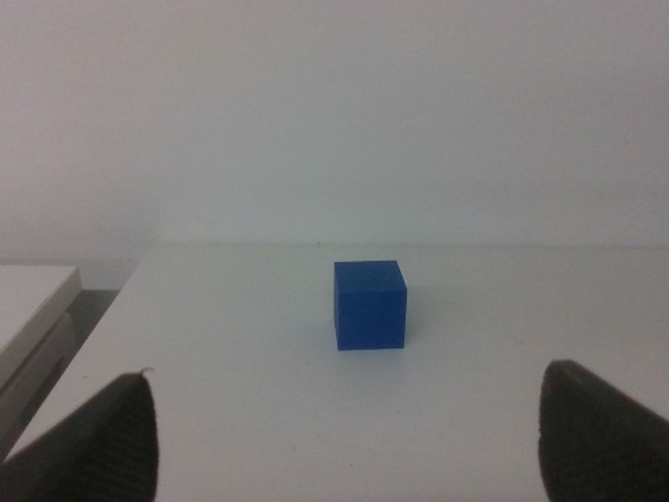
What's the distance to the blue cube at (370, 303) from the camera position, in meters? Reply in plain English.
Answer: The blue cube at (370, 303) appears at a camera distance of 0.444 m.
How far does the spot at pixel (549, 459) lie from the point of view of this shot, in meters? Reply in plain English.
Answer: Measured from the camera, the spot at pixel (549, 459) is 0.115 m away.
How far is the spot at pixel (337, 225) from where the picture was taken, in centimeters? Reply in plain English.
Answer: The depth of the spot at pixel (337, 225) is 62.9 cm.
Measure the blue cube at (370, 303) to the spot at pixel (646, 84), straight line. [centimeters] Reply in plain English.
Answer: The vector from the blue cube at (370, 303) to the spot at pixel (646, 84) has a length of 33.6 cm.
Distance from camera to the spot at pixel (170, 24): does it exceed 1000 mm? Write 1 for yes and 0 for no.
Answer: 0
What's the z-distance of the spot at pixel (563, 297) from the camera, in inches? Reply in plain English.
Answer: The range from the camera to the spot at pixel (563, 297) is 21.3 in.
